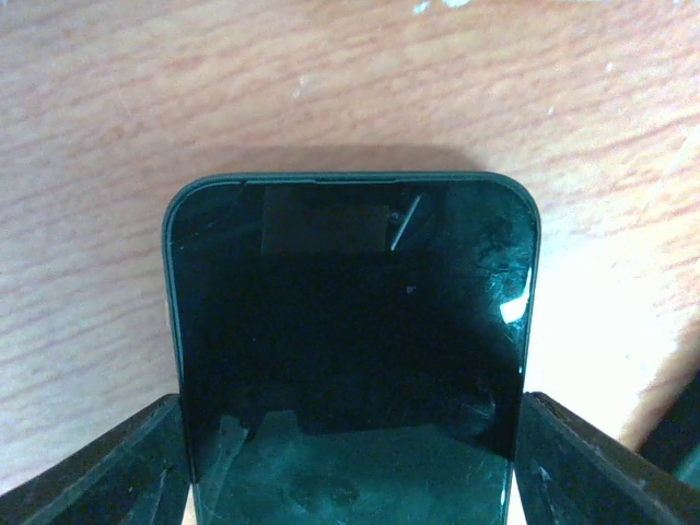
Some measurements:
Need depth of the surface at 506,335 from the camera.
8.6 cm
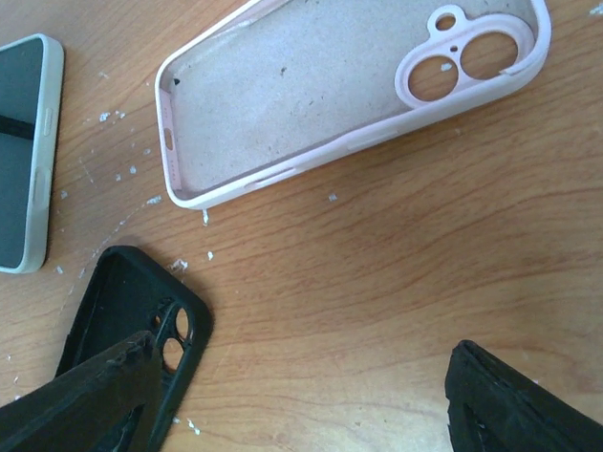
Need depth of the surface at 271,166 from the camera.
14.4 cm
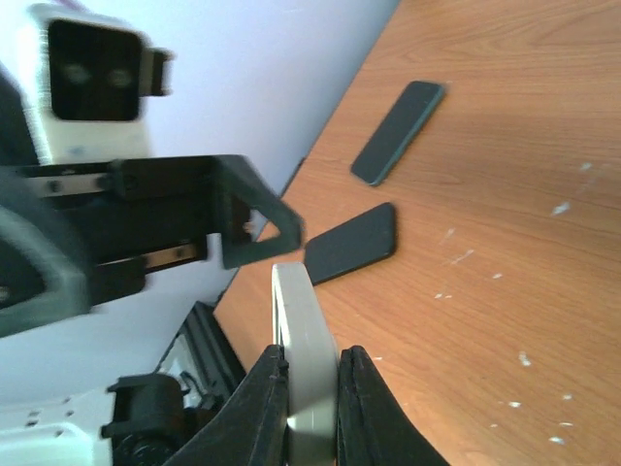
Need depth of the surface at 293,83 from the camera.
68.3 cm
